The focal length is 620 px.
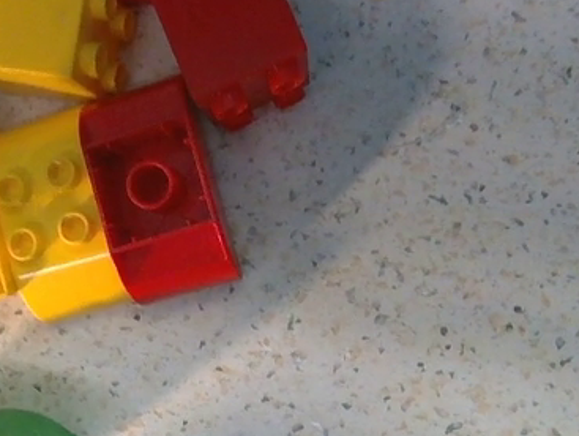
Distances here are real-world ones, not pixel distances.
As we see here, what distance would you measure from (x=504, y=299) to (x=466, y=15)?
8.2cm

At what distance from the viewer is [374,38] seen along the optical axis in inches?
7.45

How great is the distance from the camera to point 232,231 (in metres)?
0.187

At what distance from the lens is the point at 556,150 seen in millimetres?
184

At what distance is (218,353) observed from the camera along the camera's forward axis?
7.27 inches

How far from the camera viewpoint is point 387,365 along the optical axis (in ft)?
0.597

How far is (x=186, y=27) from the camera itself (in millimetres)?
160

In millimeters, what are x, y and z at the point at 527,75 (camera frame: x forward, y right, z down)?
(186, 67, -40)

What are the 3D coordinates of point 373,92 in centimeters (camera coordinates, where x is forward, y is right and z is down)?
(18.8, 2.4, -3.7)

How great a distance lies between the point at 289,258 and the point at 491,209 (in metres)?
0.059

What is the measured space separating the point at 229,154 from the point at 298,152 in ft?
0.069

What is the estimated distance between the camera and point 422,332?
0.182 m

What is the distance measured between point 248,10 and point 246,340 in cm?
9.3

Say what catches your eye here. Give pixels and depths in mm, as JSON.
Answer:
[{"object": "red brick", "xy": [158, 196], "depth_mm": 169}]

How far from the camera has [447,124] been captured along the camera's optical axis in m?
0.186
